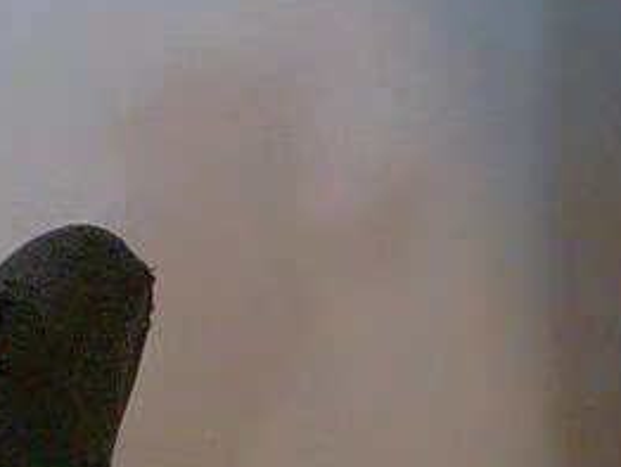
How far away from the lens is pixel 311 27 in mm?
329

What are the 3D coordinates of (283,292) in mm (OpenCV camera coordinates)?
(-11, 25, 415)

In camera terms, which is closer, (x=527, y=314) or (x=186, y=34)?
(x=186, y=34)

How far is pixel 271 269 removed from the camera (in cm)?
40.4

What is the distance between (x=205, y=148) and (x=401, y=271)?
10.9cm

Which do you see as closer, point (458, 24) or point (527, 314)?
point (458, 24)

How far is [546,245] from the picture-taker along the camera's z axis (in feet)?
1.368

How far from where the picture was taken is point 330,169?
37.3 cm

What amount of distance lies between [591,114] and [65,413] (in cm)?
32.2

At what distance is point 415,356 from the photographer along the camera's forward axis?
455 mm

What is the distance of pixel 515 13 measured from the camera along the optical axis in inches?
13.15

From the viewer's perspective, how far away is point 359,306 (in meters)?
0.428

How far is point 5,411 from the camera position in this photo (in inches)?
3.03

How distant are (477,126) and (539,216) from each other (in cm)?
6.0

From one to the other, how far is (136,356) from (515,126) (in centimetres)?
28.9

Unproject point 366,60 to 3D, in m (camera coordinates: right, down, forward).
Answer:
(0.020, -0.062, 0.341)

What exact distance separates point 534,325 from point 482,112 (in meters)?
0.133

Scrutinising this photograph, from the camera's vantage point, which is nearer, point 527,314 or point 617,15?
point 617,15

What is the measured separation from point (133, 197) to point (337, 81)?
0.089 metres

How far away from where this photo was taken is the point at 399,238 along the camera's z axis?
15.87 inches

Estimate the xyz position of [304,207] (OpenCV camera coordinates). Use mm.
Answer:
(-2, -10, 385)
